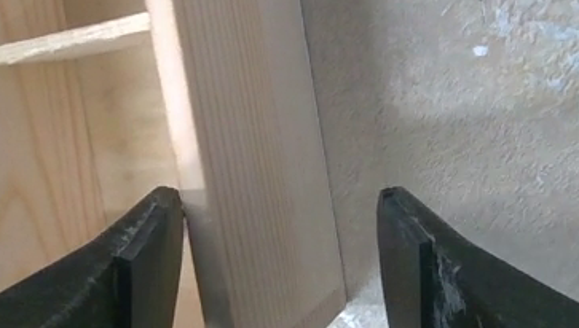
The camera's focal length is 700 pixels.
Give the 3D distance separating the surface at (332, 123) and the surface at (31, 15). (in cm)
It comes to 9.1 cm.
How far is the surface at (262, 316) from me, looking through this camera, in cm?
It's about 14.9 cm away.
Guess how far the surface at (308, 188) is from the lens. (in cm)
17.1 cm or so.
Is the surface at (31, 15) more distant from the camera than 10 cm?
yes
